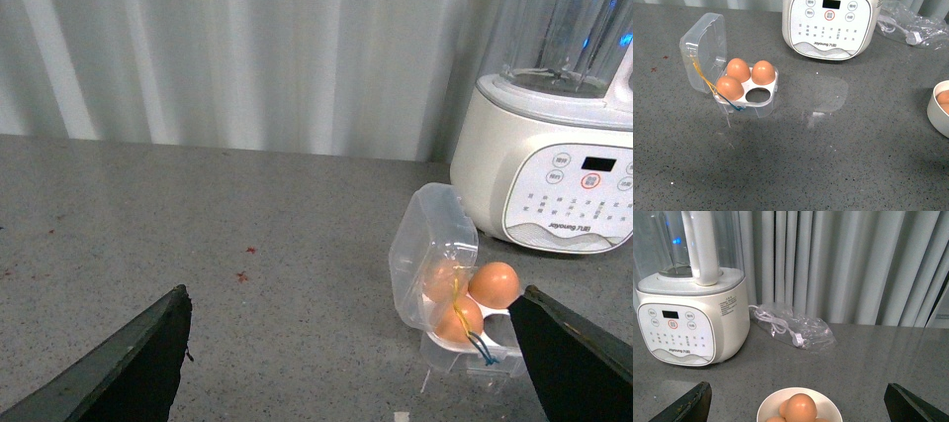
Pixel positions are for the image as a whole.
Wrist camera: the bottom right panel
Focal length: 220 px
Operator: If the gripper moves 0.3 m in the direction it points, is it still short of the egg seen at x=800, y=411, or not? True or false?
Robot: False
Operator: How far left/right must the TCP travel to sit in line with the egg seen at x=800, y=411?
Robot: Right 22 mm
